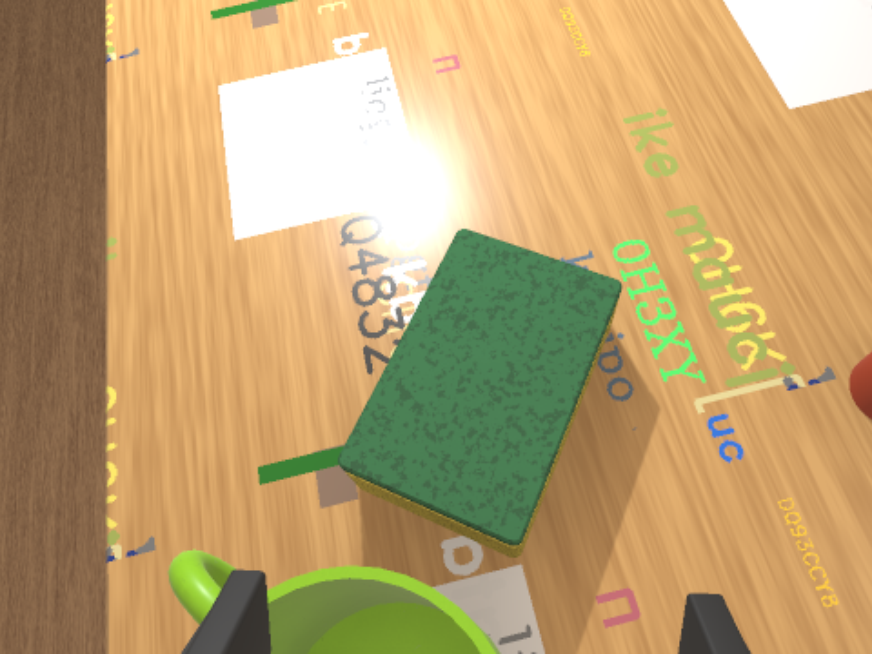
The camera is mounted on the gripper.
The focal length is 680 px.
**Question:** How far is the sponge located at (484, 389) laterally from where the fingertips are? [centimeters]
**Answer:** 0.1 cm right

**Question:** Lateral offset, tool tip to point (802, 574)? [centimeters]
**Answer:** 11.6 cm right

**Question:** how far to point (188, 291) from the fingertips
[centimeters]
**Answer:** roughly 23.6 cm

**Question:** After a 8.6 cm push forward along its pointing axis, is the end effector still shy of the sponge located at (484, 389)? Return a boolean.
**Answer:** true

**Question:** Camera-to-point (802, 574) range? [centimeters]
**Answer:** roughly 24.5 cm

